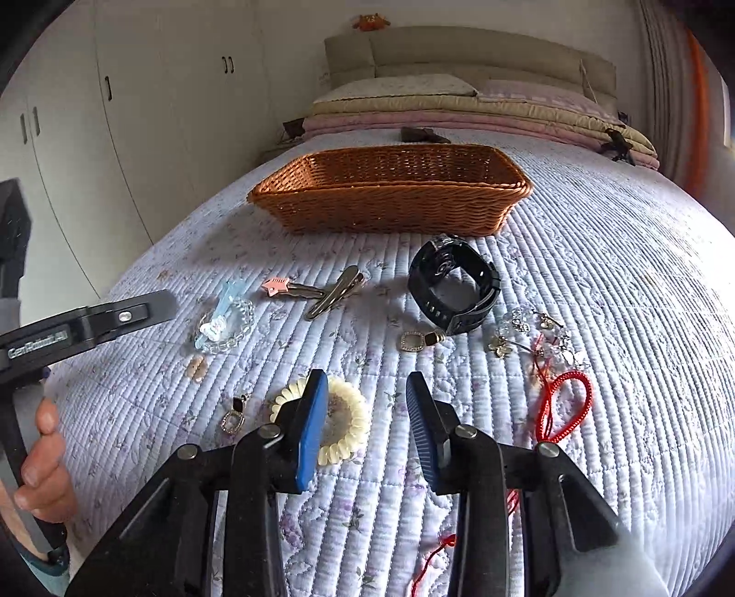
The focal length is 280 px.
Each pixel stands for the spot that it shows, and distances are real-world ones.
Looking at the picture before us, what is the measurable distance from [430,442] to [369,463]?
65 mm

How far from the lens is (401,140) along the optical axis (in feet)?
2.370

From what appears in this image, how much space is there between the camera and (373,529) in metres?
0.099

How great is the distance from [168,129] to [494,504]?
1542 millimetres

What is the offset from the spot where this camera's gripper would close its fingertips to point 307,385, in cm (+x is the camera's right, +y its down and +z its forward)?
(-2.4, -0.5, -2.3)

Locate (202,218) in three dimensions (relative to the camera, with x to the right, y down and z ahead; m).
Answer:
(-0.297, -0.157, 0.431)

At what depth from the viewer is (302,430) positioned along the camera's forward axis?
0.260ft

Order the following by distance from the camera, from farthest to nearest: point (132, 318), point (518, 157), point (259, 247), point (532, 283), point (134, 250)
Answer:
point (134, 250)
point (518, 157)
point (259, 247)
point (532, 283)
point (132, 318)

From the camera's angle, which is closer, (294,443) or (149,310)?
(294,443)

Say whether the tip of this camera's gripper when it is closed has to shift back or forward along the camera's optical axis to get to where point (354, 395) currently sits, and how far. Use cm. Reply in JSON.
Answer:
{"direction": "forward", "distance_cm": 2.1}

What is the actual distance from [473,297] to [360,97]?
1161 mm

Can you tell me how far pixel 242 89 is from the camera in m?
1.271

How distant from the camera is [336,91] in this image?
1.026m

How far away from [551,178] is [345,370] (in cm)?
52.2

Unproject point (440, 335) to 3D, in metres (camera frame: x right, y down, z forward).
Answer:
(0.047, 0.019, 0.176)

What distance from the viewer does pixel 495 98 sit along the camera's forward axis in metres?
0.832

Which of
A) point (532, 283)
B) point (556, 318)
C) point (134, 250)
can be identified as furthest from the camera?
point (134, 250)

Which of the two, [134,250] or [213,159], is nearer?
[134,250]

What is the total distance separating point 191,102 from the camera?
953 mm

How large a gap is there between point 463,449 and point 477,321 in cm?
12.0

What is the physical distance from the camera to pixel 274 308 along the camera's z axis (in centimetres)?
22.1

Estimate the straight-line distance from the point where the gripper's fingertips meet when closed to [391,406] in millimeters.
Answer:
31

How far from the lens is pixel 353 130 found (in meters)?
1.018

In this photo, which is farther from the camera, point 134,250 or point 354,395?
point 134,250

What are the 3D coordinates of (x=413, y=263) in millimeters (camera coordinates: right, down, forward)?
(31, -28, 189)

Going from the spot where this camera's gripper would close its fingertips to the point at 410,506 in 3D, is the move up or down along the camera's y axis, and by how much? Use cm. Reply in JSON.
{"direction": "down", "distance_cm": 5.7}

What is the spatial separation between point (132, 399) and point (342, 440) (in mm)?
180
